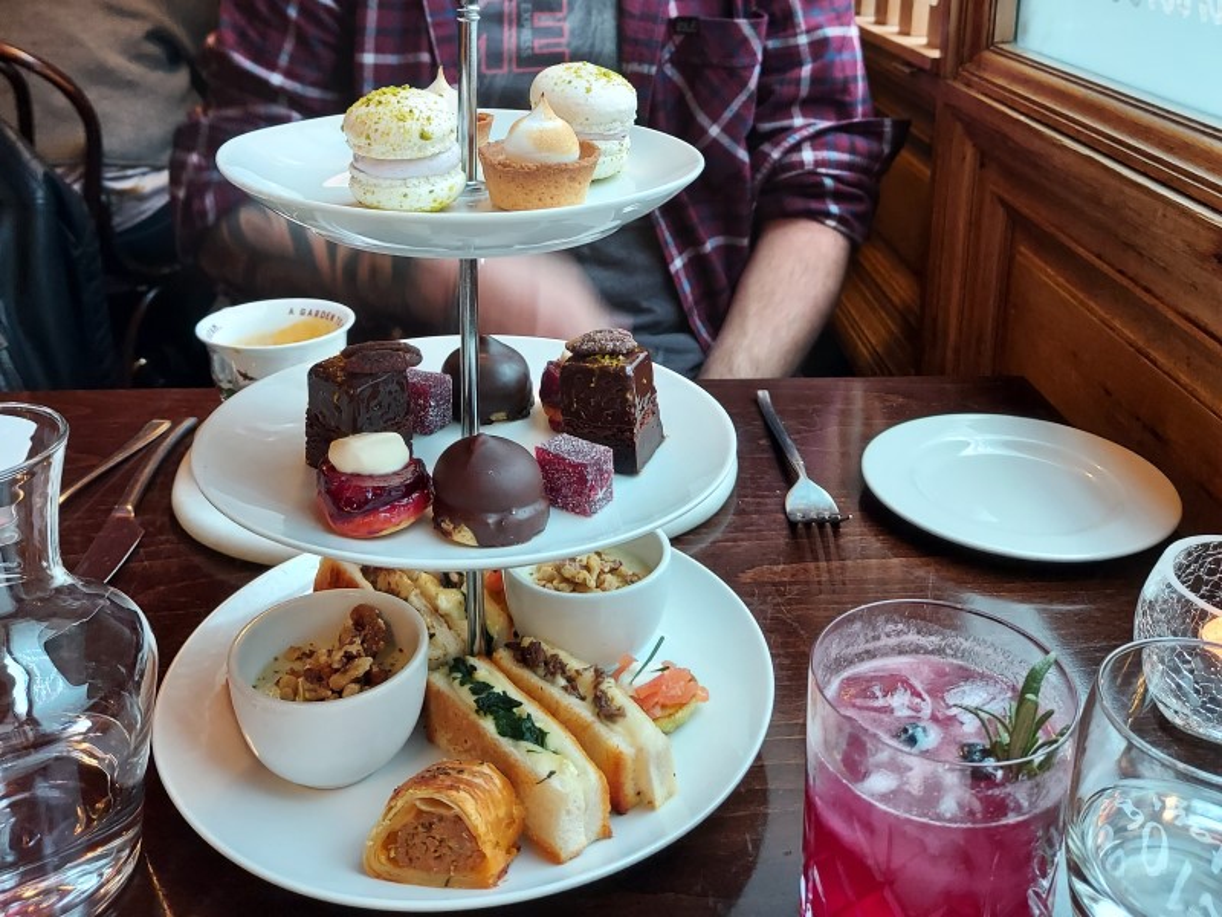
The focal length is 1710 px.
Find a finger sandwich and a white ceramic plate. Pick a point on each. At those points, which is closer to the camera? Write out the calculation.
Finger sandwich: at (520, 754), depth: about 58.0 cm
White ceramic plate: at (275, 552), depth: about 75.7 cm
Comparison: 58.0 < 75.7
Answer: finger sandwich
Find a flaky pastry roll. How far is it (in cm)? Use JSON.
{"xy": [448, 829], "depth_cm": 55.5}
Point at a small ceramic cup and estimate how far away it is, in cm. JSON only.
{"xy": [326, 722], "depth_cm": 57.7}
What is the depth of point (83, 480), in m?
0.82
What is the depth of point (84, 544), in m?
0.77
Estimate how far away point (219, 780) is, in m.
0.60
